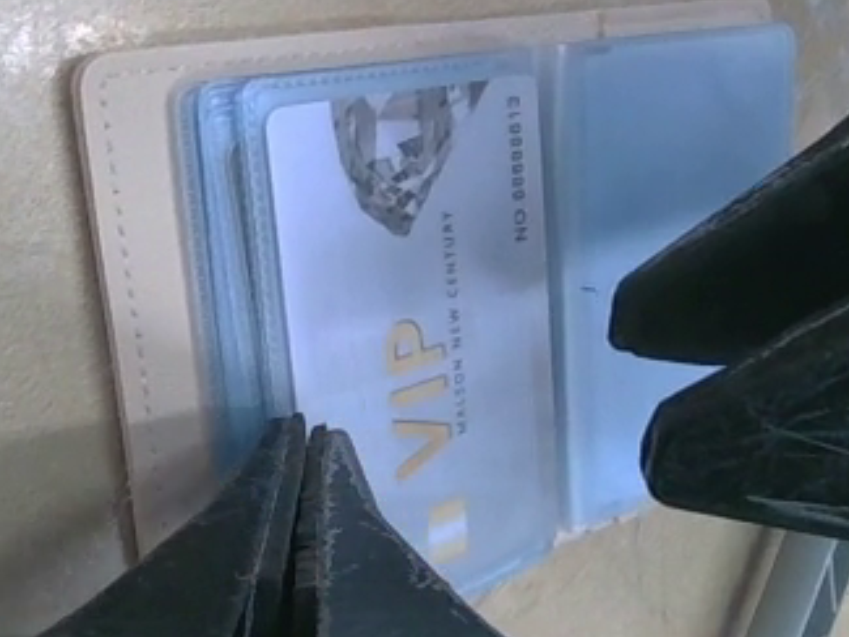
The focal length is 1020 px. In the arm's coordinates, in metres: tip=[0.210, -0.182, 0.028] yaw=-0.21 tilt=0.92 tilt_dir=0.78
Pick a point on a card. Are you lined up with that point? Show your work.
Card: pixel (411, 238)
Going straight down, the gripper lands at: (253, 426)
Error right in the picture ~ 0.023 m
Error up in the picture ~ 0.030 m
Picture right, in the arm's axes = (cos(yaw), sin(yaw)) = (cos(-0.21), sin(-0.21)) = (0.978, -0.208)
Picture up, in the arm's axes = (-sin(yaw), cos(yaw)) = (0.208, 0.978)
Move = error right * picture right + error up * picture up = 0.023 * (0.978, -0.208) + 0.030 * (0.208, 0.978) = (0.029, 0.025) m
Goal = tip + move = (0.210, -0.182) + (0.029, 0.025) = (0.239, -0.157) m
Length of the move = sqrt(0.029**2 + 0.025**2) = 0.038 m
Lined up (within 0.02 m)? 0.038 >= 0.02, so no
